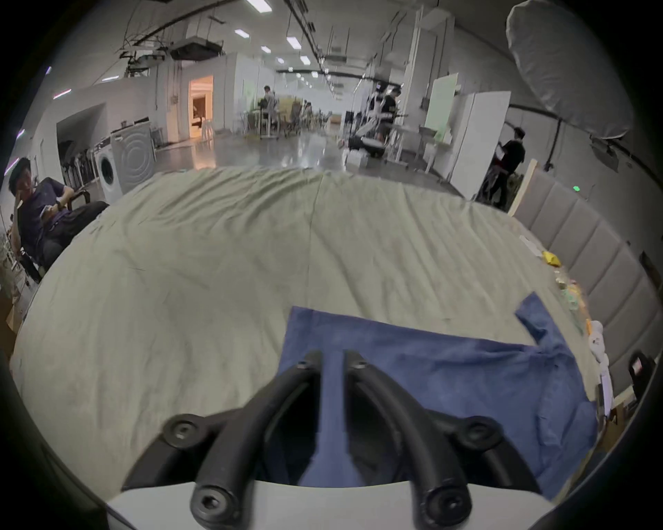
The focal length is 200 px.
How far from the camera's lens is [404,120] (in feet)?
13.231

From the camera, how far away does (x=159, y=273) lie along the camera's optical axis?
0.248 m

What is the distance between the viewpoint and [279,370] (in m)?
0.184

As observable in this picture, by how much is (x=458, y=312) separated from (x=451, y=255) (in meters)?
0.165

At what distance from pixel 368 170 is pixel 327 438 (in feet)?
9.565

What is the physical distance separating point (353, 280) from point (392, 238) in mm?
163

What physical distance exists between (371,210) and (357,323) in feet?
1.102

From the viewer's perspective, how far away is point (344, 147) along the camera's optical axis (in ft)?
11.859

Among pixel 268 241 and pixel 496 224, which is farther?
pixel 496 224

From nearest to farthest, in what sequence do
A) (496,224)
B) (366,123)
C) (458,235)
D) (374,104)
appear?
(458,235) → (496,224) → (374,104) → (366,123)

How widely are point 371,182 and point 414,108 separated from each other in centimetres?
536.2

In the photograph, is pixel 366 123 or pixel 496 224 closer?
pixel 496 224

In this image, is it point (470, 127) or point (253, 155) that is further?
point (253, 155)

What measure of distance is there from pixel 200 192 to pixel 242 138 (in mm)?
5285

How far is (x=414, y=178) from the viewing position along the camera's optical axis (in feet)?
9.099

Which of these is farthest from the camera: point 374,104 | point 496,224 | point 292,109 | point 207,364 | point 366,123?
point 292,109

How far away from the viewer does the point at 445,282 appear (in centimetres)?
32.1

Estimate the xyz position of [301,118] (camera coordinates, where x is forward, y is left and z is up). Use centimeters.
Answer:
(493.0, 91.9, 455.1)

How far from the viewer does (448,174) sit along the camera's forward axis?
284.7 cm

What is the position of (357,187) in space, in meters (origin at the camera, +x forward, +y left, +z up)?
(0.608, -0.084, 0.257)

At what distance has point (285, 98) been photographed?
14.217ft

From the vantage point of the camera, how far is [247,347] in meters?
0.197

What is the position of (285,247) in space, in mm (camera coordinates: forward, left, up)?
(333, 81, 31)
